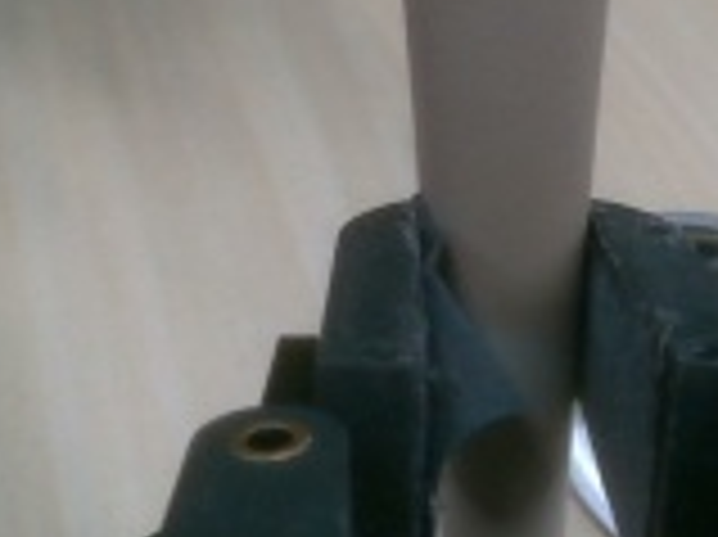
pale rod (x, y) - [508, 15]
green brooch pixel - Can't see any green brooch.
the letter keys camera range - No letter keys in this image.
